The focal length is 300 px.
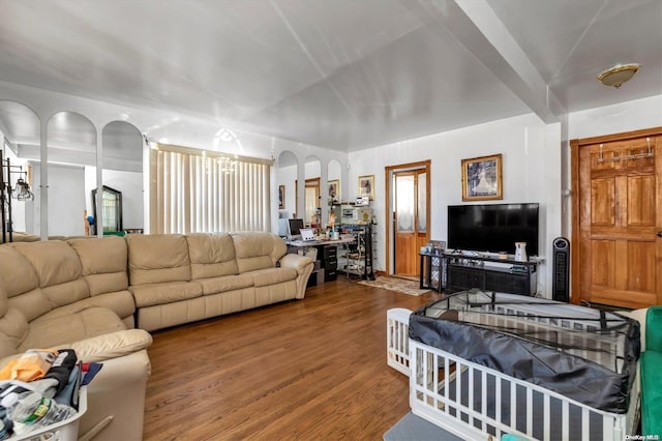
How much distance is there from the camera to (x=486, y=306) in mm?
2158

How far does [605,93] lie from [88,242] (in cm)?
589

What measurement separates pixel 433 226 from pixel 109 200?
249 inches

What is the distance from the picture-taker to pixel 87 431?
1.25 meters

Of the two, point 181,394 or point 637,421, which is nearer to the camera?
point 637,421

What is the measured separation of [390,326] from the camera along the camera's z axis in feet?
8.17

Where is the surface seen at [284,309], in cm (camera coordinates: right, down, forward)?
(-60, 115, 391)

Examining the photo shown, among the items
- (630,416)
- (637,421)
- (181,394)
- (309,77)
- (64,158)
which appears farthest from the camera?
(64,158)

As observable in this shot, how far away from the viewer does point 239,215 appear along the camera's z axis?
496 cm

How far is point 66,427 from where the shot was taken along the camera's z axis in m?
0.99

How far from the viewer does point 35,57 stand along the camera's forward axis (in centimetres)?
264

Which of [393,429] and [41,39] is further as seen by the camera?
[41,39]

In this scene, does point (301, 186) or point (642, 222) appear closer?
point (642, 222)

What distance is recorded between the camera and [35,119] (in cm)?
393

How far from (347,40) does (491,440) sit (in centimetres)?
270

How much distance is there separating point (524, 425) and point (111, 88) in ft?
15.1

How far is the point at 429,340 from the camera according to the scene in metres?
1.71

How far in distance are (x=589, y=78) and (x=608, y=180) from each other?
1.55 m

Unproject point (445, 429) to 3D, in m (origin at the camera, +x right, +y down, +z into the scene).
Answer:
(0.63, 1.14, 1.65)

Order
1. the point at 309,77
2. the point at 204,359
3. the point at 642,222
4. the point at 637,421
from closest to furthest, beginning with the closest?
the point at 637,421 < the point at 204,359 < the point at 309,77 < the point at 642,222

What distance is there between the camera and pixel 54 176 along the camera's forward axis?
17.9ft

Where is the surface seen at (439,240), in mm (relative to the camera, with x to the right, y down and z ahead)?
(1851, 345, 5148)

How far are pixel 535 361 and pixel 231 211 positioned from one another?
174 inches
